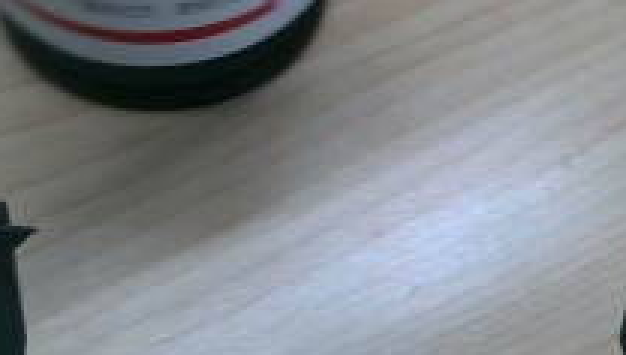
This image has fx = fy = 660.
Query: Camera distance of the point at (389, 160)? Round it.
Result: Approximately 0.15 metres
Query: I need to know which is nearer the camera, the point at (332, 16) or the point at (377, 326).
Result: The point at (377, 326)
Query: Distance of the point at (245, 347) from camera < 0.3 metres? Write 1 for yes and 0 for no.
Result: 1
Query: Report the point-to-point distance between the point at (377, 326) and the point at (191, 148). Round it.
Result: Approximately 0.06 metres
